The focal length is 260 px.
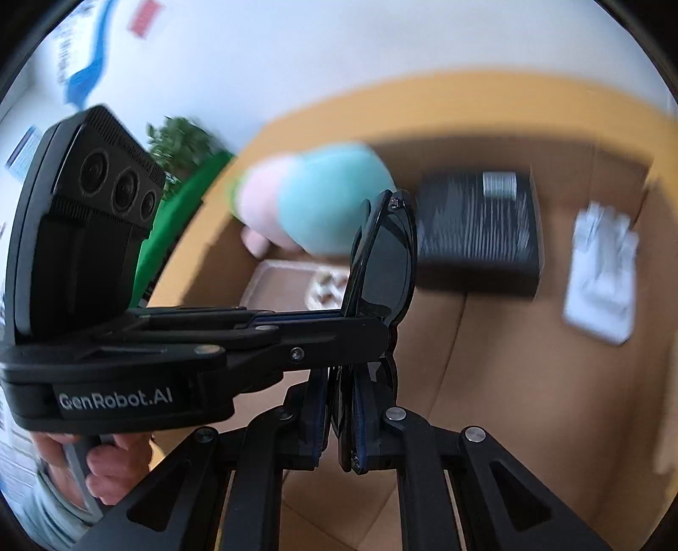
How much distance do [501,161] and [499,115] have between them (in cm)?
22.4

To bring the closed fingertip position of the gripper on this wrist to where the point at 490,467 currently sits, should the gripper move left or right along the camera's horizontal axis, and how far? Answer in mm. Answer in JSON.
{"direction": "right", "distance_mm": 42}

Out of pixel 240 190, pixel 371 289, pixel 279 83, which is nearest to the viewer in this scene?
pixel 371 289

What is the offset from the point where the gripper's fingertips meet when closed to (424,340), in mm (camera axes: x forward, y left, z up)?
(67, -66, 0)

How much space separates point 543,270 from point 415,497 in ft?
0.665

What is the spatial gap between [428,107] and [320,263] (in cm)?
35.0

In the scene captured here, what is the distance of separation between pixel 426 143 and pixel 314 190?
0.103m

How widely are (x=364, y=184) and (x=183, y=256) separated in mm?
544

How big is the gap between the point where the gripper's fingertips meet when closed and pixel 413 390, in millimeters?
85

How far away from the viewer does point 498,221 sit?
15.6 centimetres

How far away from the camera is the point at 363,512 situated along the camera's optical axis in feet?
0.493

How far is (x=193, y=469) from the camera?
2.00 inches

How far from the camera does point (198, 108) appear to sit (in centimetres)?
75.8

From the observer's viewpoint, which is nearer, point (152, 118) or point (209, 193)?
point (209, 193)

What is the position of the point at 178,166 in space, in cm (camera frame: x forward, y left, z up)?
(90.3, 71.6, 56.7)

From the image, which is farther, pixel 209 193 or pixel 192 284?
pixel 209 193

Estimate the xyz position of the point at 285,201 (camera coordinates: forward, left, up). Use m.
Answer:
(0.209, 0.045, 0.078)

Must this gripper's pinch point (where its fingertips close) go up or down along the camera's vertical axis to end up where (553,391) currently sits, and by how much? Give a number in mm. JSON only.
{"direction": "down", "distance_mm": 32}

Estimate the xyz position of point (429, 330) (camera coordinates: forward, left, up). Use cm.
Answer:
(19.7, -7.1, -3.0)

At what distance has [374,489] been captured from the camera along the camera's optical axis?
157mm

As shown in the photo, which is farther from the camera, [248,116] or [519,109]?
[248,116]

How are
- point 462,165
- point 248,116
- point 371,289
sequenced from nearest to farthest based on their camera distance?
1. point 371,289
2. point 462,165
3. point 248,116

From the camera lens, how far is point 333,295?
24.1 cm

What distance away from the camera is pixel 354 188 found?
184mm

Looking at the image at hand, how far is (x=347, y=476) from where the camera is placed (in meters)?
0.172

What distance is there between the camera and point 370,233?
0.363 feet

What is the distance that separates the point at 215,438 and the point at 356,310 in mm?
75
